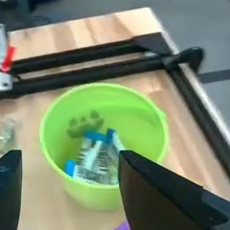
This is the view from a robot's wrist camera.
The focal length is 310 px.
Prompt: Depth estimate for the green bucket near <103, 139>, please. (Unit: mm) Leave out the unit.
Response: 452

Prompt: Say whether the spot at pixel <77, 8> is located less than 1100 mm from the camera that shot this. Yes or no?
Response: No.

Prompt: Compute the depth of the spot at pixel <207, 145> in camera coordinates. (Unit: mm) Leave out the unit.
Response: 506

